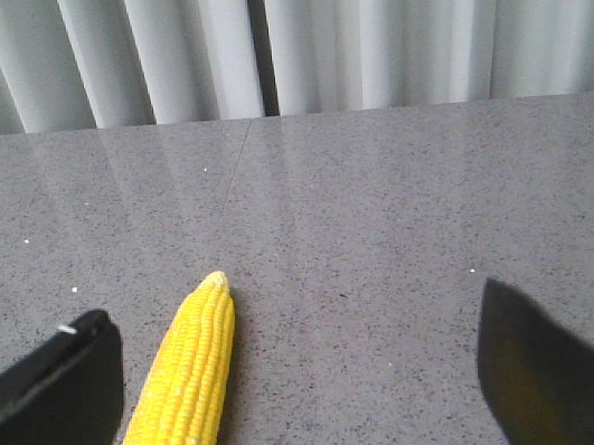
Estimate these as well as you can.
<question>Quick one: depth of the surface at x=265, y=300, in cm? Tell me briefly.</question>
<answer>Estimated at 44.7 cm.</answer>
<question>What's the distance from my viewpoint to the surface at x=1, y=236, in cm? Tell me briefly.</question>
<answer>Somewhere near 56.6 cm.</answer>
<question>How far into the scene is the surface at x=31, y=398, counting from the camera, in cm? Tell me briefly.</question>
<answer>Somewhere near 8.3 cm.</answer>
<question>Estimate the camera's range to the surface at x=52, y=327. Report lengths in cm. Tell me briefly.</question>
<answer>It's about 44.4 cm away.</answer>
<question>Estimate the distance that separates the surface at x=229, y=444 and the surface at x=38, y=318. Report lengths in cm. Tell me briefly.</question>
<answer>About 20.9 cm apart.</answer>
